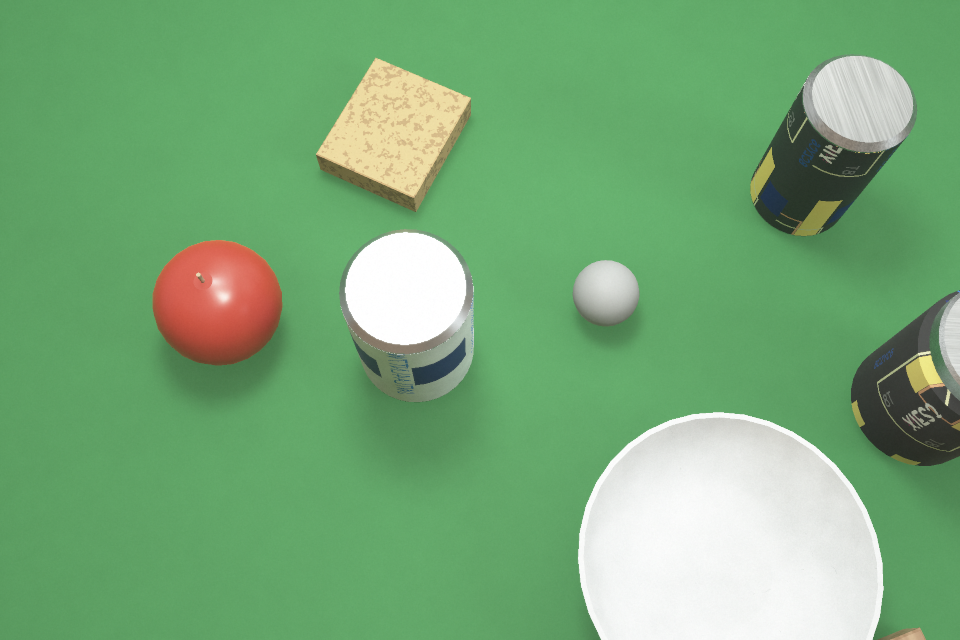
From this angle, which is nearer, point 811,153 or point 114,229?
point 811,153

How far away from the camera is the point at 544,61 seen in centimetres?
70.3

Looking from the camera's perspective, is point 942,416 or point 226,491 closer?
point 942,416

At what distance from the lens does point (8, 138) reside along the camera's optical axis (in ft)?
2.23

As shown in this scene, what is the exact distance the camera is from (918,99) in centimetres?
69.3

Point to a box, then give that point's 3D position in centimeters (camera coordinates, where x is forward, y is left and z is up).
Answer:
(394,134), at (65.6, 5.9, 12.7)

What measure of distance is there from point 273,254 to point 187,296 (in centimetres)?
9.7

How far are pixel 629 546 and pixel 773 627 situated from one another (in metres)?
0.10

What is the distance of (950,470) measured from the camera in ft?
1.97

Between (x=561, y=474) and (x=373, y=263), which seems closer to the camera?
(x=373, y=263)

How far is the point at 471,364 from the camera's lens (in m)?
0.62

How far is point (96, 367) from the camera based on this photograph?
24.51 inches

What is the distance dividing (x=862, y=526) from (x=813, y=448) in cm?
5.1

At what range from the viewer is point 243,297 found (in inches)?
22.40

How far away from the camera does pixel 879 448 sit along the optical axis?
1.963 ft

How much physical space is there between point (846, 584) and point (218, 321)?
396mm

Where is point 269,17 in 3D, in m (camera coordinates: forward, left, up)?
(0.715, 0.157, 0.226)

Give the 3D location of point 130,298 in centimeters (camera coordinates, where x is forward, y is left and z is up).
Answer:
(63.9, 23.4, 1.4)

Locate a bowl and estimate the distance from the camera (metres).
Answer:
[728, 538], 0.583 metres
